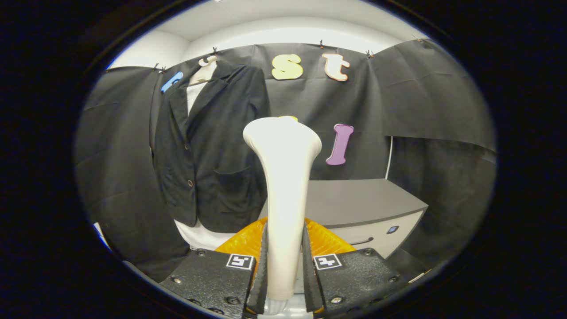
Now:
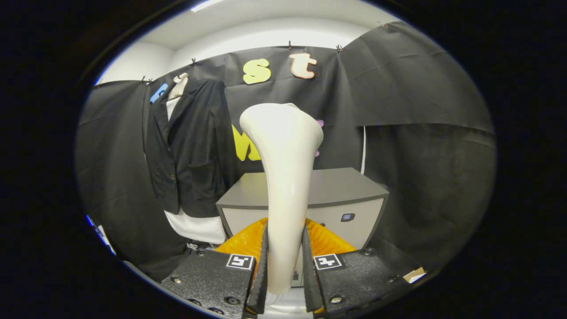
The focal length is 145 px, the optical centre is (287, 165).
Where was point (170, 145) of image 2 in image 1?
[189, 143]
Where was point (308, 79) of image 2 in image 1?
[341, 81]
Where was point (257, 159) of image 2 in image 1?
hidden
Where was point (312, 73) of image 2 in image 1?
[345, 76]
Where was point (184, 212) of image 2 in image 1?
[202, 225]
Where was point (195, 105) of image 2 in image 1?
[228, 93]
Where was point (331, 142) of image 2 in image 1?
[358, 149]
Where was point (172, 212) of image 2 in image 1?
[185, 223]
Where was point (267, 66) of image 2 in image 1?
[299, 63]
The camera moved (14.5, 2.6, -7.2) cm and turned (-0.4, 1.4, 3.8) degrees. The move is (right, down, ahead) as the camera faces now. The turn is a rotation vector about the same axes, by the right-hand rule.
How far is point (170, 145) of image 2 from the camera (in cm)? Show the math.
In image 1: (189, 143)
Lens distortion: too large to triangulate
Estimated depth ≈ 41.9 cm
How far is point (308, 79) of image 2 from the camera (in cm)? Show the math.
In image 1: (341, 81)
Lens distortion: too large to triangulate
Estimated depth ≈ 82.2 cm
